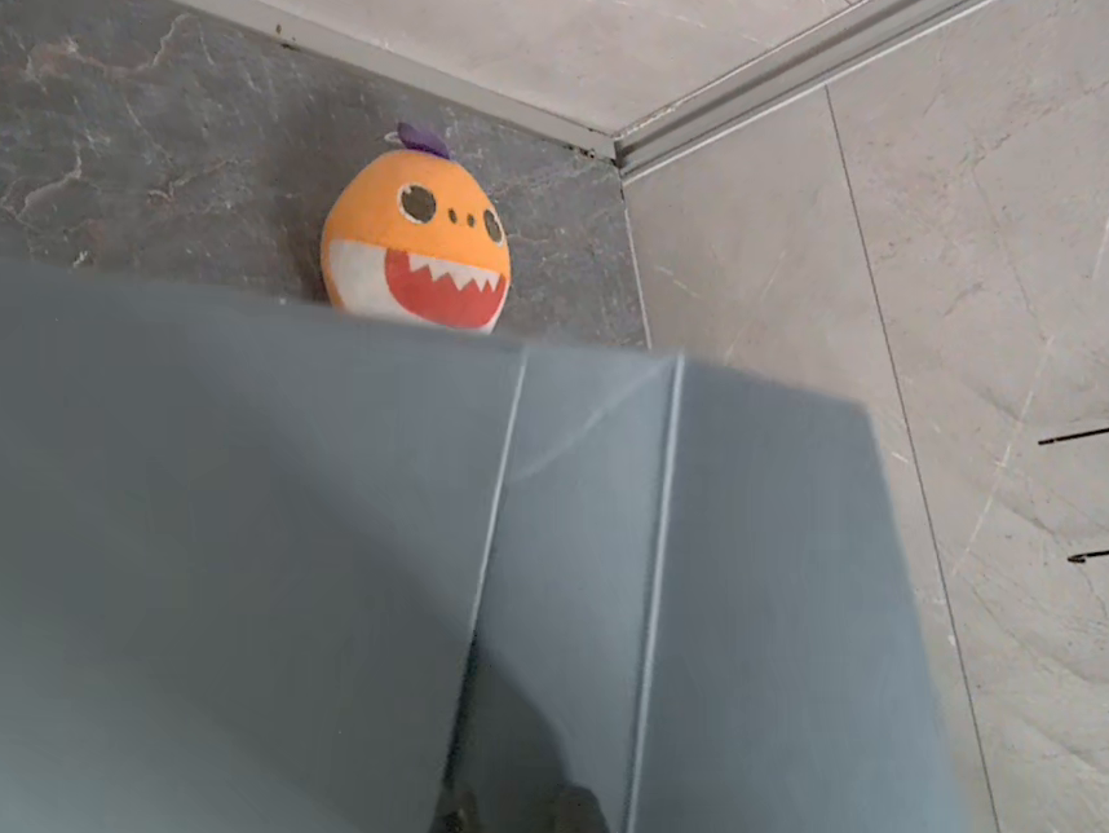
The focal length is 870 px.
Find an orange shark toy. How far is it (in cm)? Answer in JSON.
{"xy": [410, 238], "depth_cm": 47.7}
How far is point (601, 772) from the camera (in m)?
0.10
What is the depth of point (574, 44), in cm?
68.8
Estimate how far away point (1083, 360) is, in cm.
61.6
